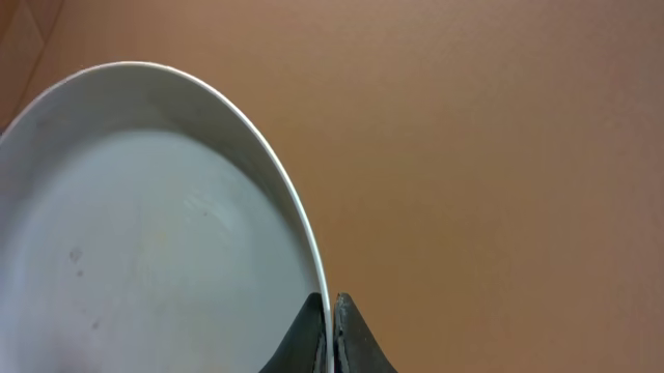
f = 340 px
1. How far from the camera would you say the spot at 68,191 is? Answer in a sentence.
The distance between the lens and the spot at 68,191 is 14.9 cm.
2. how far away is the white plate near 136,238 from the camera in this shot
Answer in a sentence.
Measured from the camera, the white plate near 136,238 is 13.5 cm away.
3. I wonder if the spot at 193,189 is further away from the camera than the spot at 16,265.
No
